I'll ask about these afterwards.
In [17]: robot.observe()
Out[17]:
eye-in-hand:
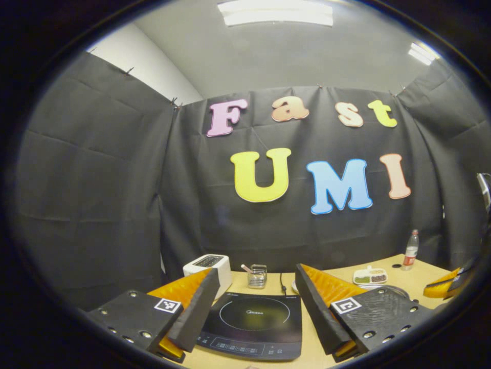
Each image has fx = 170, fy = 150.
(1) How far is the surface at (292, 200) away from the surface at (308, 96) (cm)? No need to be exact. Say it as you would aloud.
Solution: ninety-one centimetres
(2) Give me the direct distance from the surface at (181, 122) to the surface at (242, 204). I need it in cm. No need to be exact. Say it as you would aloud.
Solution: ninety-three centimetres
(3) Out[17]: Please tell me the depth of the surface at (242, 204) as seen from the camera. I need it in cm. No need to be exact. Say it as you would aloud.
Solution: ninety-one centimetres
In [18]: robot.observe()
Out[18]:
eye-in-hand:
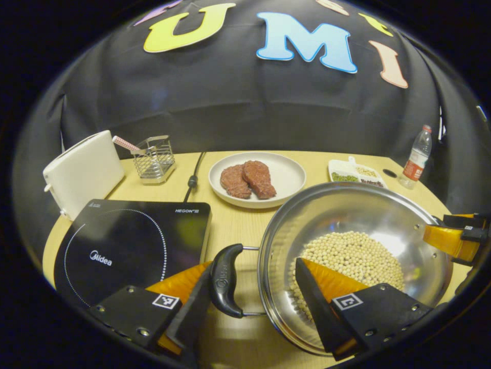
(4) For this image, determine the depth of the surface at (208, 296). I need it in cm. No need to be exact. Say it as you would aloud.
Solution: ten centimetres
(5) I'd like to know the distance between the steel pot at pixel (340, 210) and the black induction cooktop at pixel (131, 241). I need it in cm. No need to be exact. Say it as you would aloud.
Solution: thirty centimetres
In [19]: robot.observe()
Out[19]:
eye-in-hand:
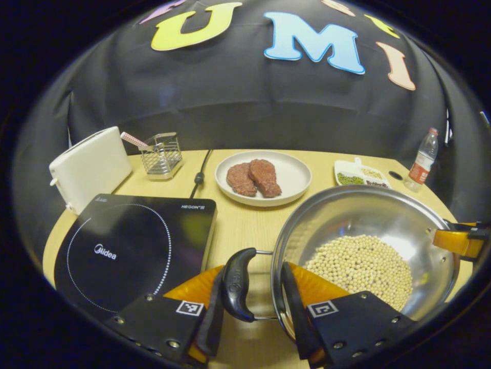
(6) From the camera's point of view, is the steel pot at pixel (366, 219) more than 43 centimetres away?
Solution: no
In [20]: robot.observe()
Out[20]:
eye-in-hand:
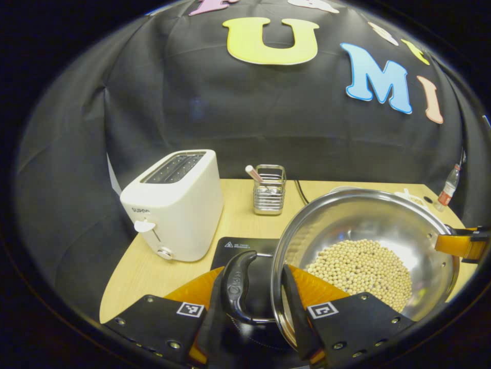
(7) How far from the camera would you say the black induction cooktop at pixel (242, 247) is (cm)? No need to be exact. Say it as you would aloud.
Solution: twenty-five centimetres
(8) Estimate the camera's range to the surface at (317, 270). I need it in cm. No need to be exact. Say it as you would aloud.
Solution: sixteen centimetres
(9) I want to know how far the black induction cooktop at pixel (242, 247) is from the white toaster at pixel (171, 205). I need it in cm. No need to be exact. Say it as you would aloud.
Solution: fourteen centimetres
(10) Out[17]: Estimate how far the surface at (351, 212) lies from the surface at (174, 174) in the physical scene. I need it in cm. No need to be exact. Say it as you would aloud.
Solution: one hundred twelve centimetres
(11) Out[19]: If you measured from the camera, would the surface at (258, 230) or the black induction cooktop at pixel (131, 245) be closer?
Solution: the black induction cooktop at pixel (131, 245)
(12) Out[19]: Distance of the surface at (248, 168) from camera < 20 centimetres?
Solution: no
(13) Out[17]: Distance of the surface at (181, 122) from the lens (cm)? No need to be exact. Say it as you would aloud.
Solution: one hundred nineteen centimetres
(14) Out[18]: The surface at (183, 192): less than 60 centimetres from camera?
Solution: yes
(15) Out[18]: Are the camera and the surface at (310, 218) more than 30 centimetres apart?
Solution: no
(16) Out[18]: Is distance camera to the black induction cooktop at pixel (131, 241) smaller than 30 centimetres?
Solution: yes
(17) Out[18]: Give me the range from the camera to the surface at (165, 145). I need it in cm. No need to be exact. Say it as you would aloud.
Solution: forty centimetres
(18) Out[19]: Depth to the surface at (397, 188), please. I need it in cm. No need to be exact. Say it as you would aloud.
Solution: thirty-two centimetres
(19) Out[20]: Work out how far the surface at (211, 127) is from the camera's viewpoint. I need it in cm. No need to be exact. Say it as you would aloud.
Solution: fifty-one centimetres
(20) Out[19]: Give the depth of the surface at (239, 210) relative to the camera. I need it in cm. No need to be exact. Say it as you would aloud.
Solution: thirty centimetres
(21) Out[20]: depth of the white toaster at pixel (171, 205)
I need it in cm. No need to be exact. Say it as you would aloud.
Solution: twenty centimetres
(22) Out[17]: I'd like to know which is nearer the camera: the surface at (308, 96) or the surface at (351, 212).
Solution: the surface at (351, 212)
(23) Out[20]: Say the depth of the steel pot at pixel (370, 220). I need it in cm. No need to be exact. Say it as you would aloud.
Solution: twenty centimetres
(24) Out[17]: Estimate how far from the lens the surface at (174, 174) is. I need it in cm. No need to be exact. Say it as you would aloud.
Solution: one hundred three centimetres
